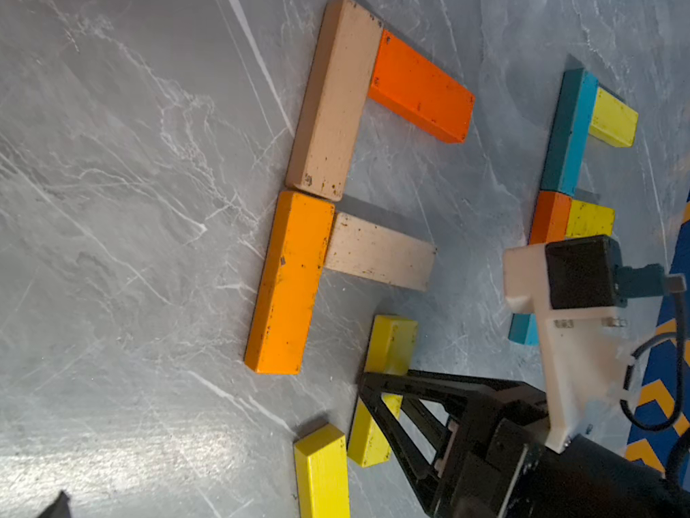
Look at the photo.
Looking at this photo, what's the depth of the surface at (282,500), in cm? The camera is 27.0 centimetres from the surface at (282,500).
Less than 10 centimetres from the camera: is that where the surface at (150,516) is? no
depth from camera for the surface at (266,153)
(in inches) Around 8.9 inches.
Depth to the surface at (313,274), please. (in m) I'd say 0.239 metres.
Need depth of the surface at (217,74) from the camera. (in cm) Looks like 20.1 centimetres.
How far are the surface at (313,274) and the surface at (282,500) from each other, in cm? I get 13.3 centimetres.
